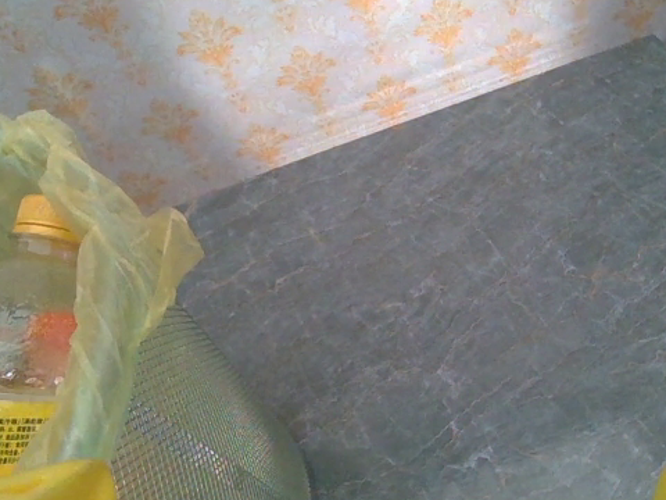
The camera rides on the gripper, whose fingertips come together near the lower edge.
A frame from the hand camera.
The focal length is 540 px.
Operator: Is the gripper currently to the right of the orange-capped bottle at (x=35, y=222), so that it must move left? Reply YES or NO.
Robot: YES
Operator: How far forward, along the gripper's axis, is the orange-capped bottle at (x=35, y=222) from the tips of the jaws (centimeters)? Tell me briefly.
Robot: Close to 14.7 cm.
